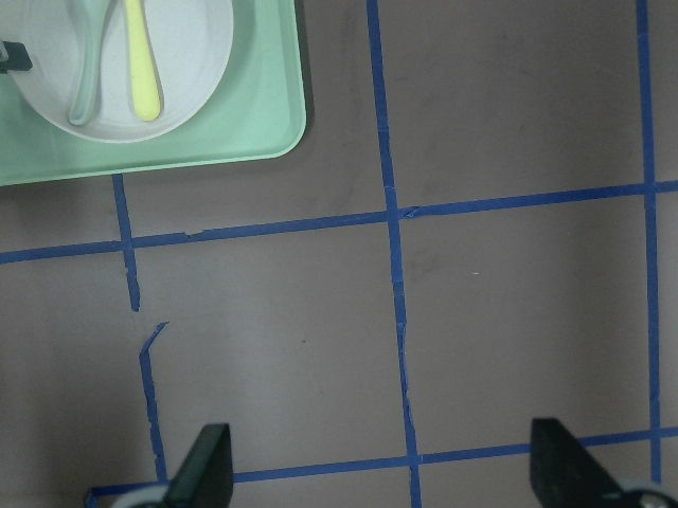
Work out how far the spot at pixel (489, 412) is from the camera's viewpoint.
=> 18.6 in.
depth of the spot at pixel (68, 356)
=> 18.1 in.
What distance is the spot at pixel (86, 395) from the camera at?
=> 18.3 in.
